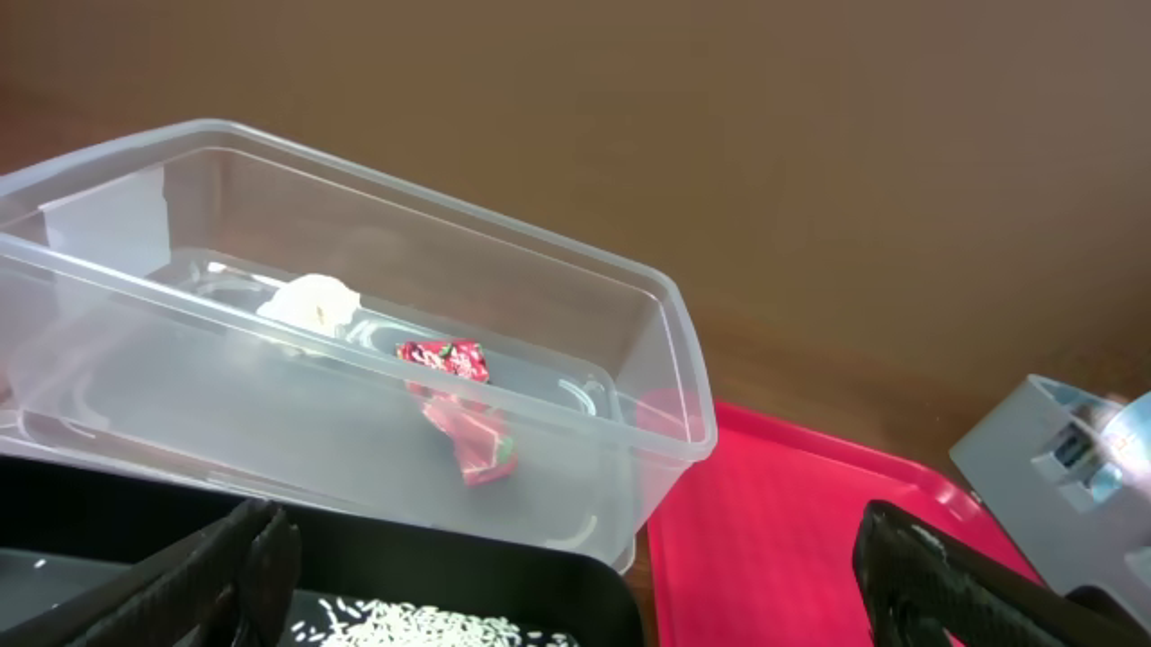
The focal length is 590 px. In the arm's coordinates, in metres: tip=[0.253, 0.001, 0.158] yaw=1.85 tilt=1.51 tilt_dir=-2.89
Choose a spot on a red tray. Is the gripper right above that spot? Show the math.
Red tray: at (774, 538)
Where the gripper would land: below the picture
Error right in the picture ≈ 0.195 m
Error up in the picture ≈ 0.187 m
Picture right, in the arm's axes = (cos(yaw), sin(yaw)) = (cos(1.85), sin(1.85)) = (-0.276, 0.961)
Picture up, in the arm's axes = (-sin(yaw), cos(yaw)) = (-0.961, -0.276)
Move = error right * picture right + error up * picture up = 0.195 * (-0.276, 0.961) + 0.187 * (-0.961, -0.276) = (-0.234, 0.136) m
Goal = tip + move = (0.253, 0.001) + (-0.234, 0.136) = (0.019, 0.137) m
Length of the move = sqrt((-0.234)^2 + 0.136^2) = 0.271 m
Lined up (within 0.02 m)? 0.271 >= 0.02, so no
